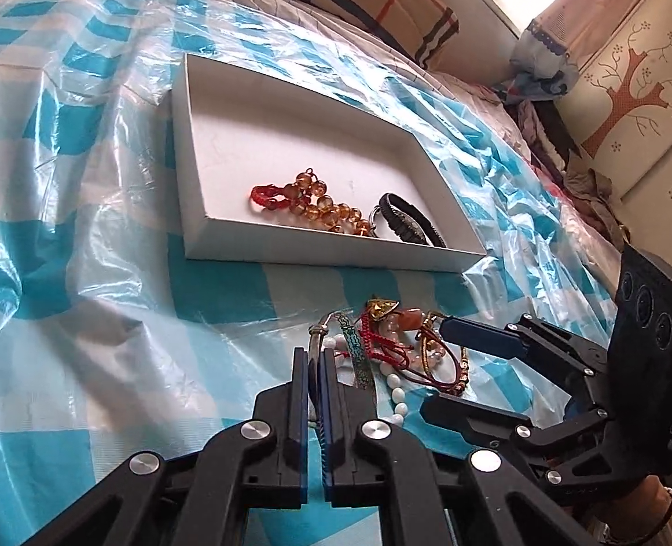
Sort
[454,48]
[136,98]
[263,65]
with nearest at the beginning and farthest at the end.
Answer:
1. [136,98]
2. [263,65]
3. [454,48]

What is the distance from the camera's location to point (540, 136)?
123.5 centimetres

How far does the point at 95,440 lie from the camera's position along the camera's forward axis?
94 mm

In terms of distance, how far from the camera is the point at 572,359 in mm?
188

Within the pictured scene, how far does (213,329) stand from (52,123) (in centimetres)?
17.1

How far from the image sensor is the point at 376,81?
66.5 centimetres

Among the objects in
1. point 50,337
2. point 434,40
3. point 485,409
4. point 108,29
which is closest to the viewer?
point 50,337

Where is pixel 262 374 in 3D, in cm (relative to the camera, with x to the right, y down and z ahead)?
(-3.4, 4.8, 16.1)

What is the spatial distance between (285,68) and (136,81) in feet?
0.916

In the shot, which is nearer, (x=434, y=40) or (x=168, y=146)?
(x=168, y=146)

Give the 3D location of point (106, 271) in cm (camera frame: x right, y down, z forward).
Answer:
(-9.9, 0.0, 13.2)

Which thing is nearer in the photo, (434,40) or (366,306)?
(366,306)

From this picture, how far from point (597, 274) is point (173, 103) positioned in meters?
0.971

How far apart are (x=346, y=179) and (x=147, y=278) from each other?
219 millimetres

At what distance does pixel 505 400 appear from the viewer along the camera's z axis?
24.7 cm

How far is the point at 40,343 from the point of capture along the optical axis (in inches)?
4.19

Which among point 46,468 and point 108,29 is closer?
point 46,468

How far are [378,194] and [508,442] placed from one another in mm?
265

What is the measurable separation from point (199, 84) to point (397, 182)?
0.769ft

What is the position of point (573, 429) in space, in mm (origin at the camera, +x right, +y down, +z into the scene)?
(116, 74, 131)

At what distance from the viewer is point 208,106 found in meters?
0.263

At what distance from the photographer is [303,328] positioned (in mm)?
196

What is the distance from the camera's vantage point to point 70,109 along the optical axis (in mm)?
175
